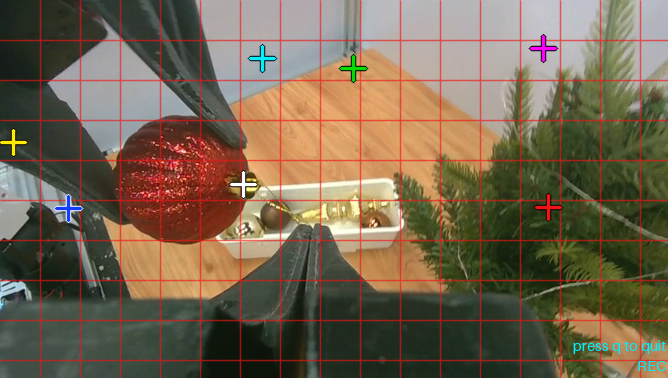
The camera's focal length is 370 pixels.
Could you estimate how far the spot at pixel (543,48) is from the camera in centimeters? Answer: 59.6
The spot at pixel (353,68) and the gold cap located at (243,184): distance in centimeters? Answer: 80.6
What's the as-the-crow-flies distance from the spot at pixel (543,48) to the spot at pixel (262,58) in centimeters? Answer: 58.2
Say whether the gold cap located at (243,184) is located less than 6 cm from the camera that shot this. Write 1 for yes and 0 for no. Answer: 0
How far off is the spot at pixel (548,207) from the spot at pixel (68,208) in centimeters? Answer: 72.4
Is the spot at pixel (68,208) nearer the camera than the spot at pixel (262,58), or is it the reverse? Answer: spot at pixel (68,208)
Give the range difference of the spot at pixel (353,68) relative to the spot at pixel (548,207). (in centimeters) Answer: 69.4
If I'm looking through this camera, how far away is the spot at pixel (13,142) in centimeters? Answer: 12.9
